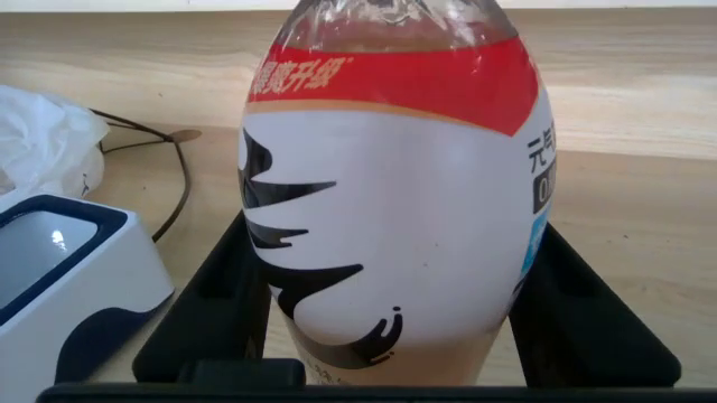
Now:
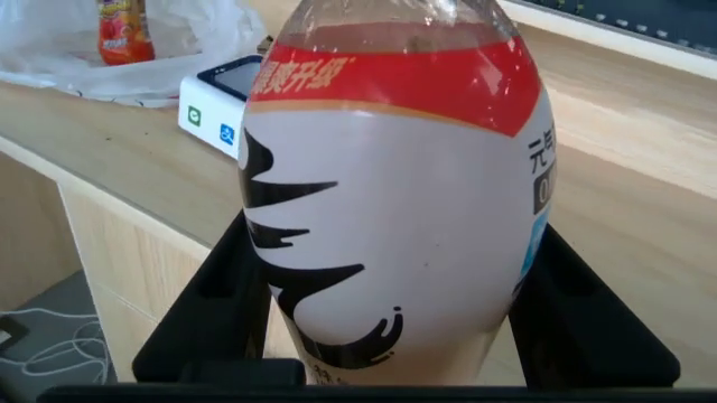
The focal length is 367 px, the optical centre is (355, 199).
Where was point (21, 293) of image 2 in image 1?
out of view
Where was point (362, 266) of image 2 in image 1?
moved
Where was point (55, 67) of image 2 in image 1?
out of view
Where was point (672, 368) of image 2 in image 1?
on the gripper
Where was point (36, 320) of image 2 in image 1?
out of view
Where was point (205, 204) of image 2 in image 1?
out of view
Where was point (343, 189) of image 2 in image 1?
moved
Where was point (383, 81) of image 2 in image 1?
moved
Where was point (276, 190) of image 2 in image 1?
on the gripper
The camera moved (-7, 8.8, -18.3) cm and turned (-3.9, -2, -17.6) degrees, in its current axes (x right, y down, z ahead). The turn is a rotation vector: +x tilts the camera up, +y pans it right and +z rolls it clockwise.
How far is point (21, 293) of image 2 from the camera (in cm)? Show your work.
In image 1: out of view, so can't triangulate
Estimated depth ≈ 111.6 cm
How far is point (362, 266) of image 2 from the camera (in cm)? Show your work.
In image 1: it moved, so can't triangulate
Estimated depth ≈ 7.0 cm
